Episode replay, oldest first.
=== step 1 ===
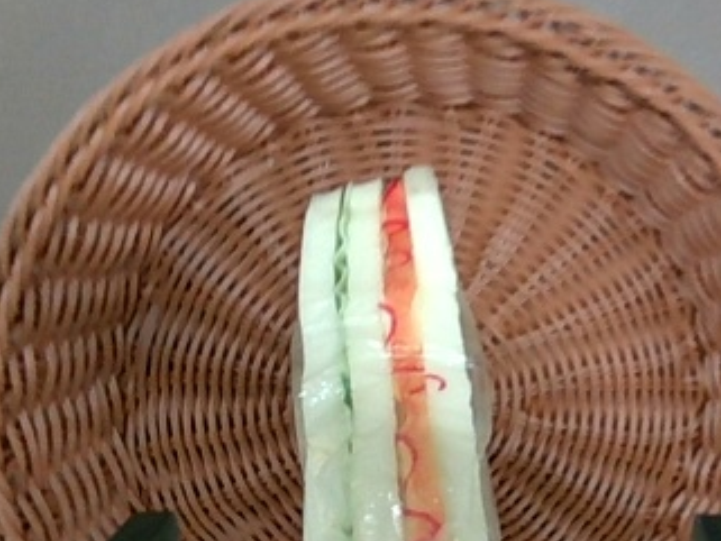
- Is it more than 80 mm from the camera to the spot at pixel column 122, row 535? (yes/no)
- yes
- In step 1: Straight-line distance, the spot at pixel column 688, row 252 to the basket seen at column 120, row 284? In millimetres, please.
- about 208 mm
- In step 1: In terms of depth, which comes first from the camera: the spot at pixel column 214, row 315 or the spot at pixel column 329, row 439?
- the spot at pixel column 329, row 439
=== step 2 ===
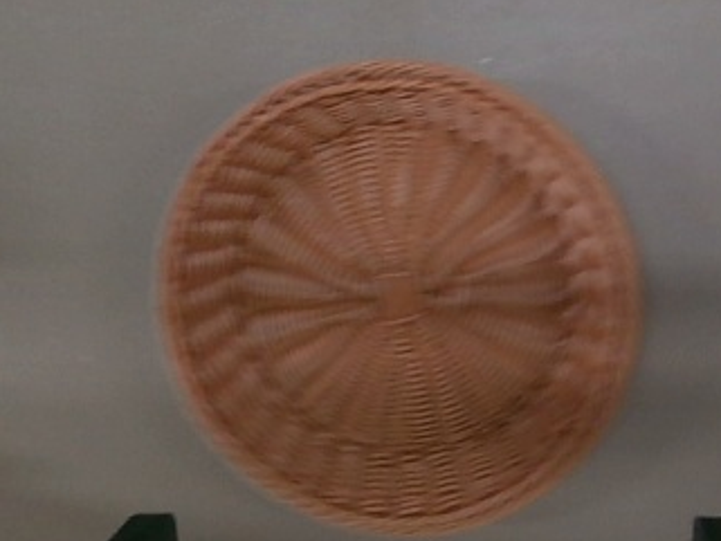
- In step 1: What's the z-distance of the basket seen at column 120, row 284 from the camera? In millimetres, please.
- about 332 mm
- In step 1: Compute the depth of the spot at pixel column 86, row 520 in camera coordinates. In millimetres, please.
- about 327 mm
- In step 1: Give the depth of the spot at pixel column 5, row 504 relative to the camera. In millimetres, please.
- about 305 mm
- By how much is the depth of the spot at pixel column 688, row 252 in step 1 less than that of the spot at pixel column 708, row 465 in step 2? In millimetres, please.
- 242 mm
